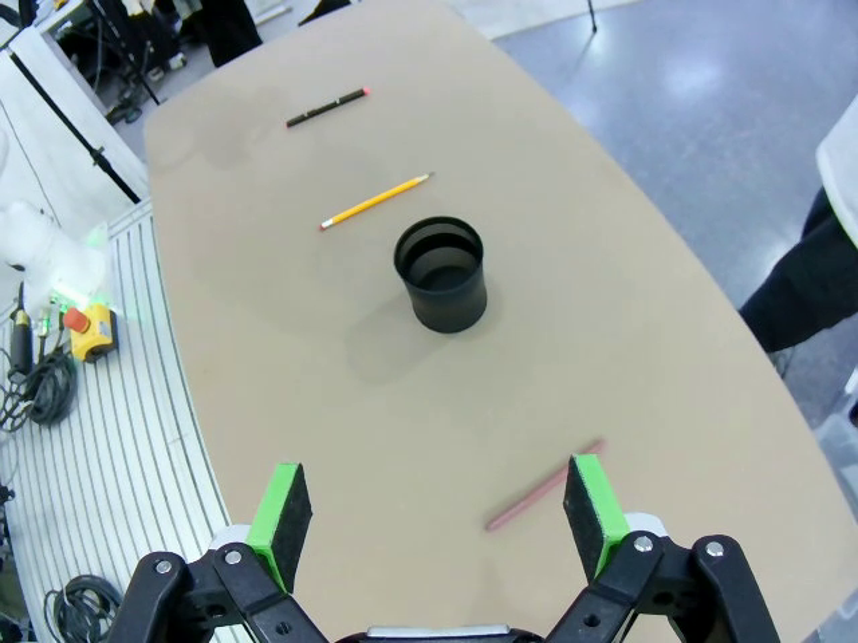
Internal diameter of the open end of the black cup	8 cm
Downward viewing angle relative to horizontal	66°
